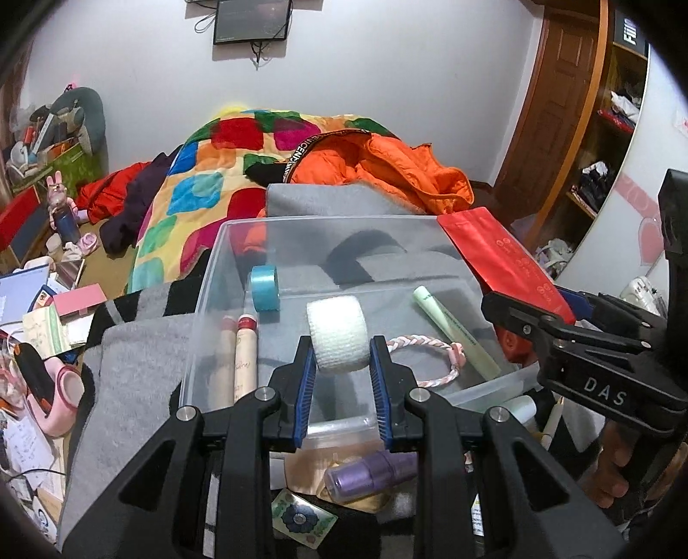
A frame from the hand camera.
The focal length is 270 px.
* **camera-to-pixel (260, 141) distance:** 64 cm
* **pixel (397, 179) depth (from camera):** 43 cm
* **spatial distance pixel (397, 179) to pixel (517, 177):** 202 cm
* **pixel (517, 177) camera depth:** 176 cm
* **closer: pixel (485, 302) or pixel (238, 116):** pixel (485, 302)
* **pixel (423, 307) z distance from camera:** 23 cm
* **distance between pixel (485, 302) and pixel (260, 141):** 71 cm
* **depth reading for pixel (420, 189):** 41 cm
